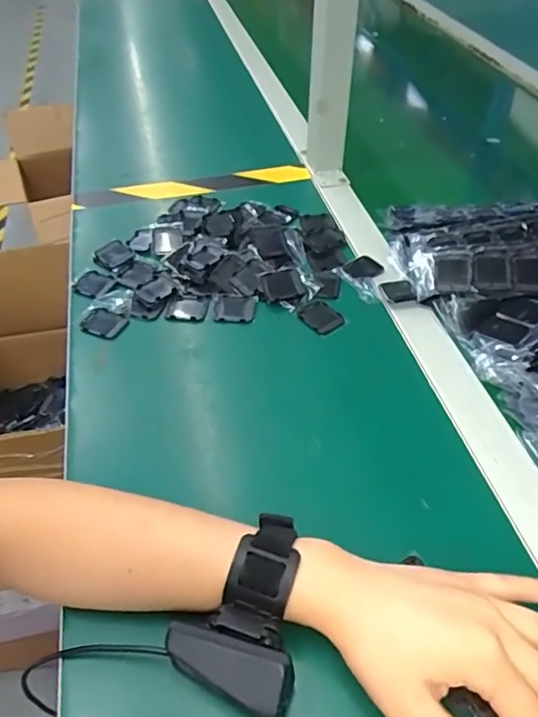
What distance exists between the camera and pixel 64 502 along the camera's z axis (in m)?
0.323

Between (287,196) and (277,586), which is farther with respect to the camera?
(287,196)

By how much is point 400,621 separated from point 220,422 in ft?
0.672

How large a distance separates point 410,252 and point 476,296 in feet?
0.257

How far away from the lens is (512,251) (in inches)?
19.86

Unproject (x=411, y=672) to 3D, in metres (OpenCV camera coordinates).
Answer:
(0.070, 0.154, 0.267)

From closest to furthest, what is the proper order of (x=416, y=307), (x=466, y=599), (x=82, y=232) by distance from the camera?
(x=466, y=599), (x=416, y=307), (x=82, y=232)

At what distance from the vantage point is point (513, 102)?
207.9cm

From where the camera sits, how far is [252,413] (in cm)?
43.7

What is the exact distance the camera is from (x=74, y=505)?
0.322 m

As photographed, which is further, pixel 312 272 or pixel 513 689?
pixel 312 272

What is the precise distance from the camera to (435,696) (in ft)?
0.860

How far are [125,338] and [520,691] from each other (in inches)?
15.51

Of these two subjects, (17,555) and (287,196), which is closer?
(17,555)

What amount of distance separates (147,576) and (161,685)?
0.206 ft

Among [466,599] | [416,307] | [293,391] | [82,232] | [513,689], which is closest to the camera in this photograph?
[513,689]

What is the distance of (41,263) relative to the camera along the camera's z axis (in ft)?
2.741

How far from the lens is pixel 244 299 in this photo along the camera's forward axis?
0.533 meters

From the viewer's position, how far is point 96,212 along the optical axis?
0.665 metres

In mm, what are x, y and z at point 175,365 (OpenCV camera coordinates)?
(-81, 6, 474)

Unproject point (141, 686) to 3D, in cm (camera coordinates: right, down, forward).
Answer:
(-7.2, 18.6, 30.8)
